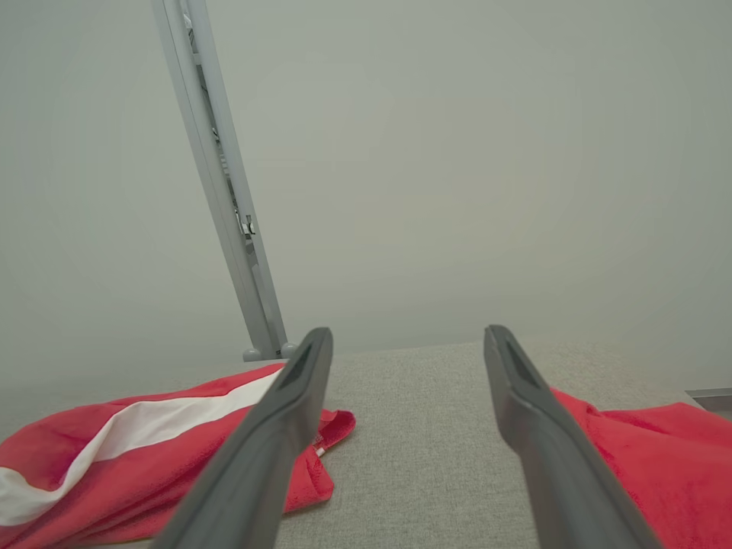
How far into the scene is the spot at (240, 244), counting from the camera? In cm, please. around 69.2 cm
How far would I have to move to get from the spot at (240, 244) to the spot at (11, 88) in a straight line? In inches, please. around 16.8 in
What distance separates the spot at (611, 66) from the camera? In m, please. around 0.505 m
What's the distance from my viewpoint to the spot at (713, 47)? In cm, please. around 46.8 cm
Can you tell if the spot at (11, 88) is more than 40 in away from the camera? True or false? false
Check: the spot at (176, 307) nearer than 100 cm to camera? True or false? true
